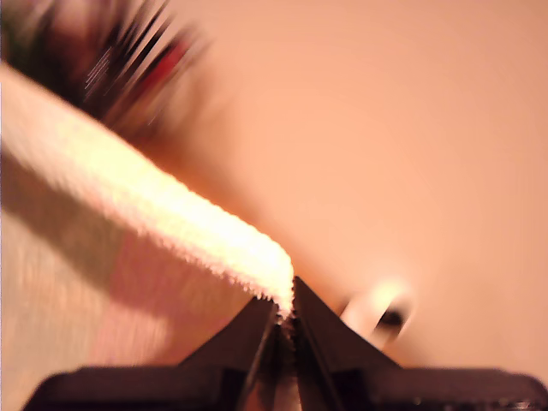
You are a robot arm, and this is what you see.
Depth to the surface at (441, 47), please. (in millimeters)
380 millimeters
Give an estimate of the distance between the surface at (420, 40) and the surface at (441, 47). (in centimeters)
2.1 centimeters
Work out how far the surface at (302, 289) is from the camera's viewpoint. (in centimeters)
11.8 centimeters
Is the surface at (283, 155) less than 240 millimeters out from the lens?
Nope
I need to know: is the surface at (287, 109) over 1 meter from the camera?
Nope
